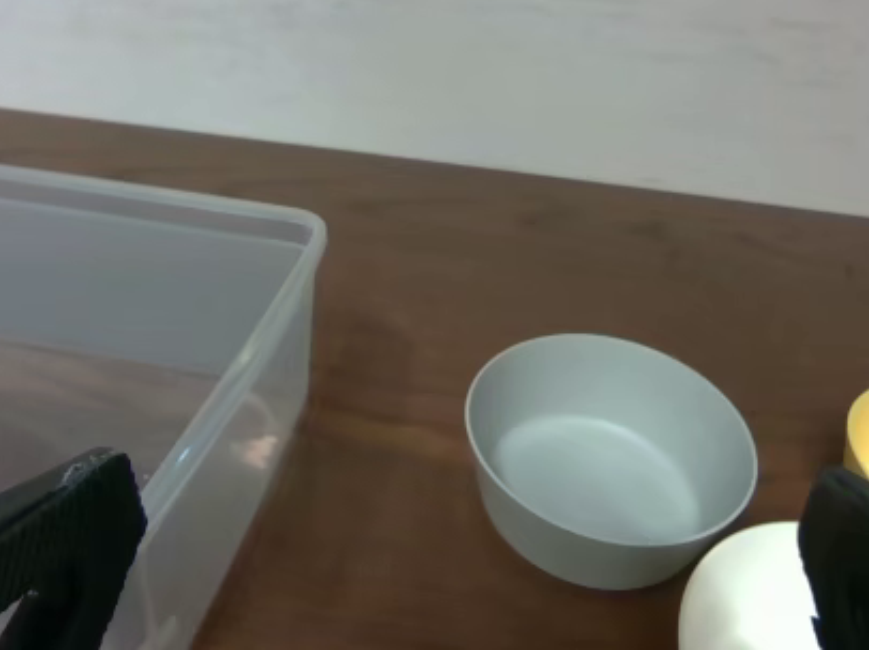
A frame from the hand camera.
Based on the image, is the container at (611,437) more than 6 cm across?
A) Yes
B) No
A

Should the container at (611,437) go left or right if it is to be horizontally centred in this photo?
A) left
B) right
A

